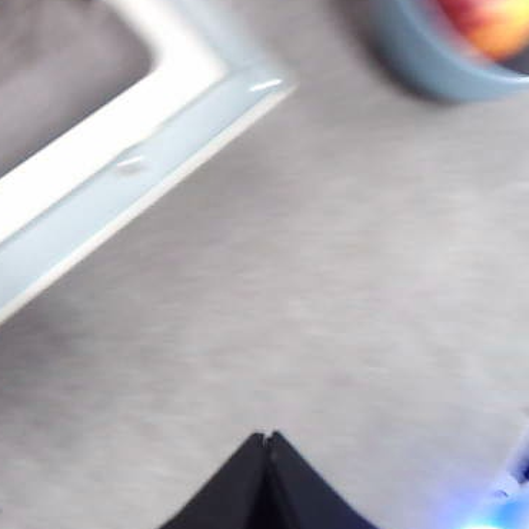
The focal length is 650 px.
Q1. gripper needs to line up with the apple at pixel <498, 15> — move left or right?
A1. right

Q2. Holding the gripper in place, does the bowl at pixel <418, 39> have to shift left to align with it horizontally?
A2. Yep.

Q3. So if the arm pushes the gripper 7 inches forward, do the fingertips end up past the bowl at pixel <418, 39> or not?
A3. Nope.

